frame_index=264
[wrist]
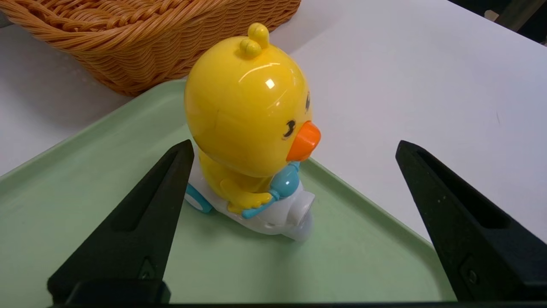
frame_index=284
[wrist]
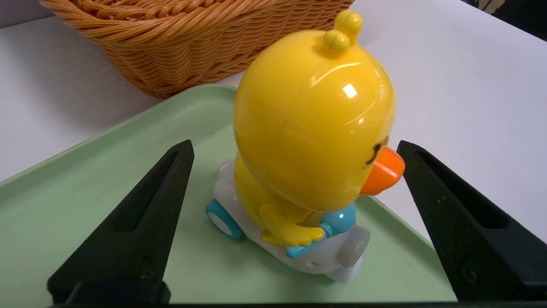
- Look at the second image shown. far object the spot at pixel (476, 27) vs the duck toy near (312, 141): the spot at pixel (476, 27)
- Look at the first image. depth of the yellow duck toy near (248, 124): 0.098 meters
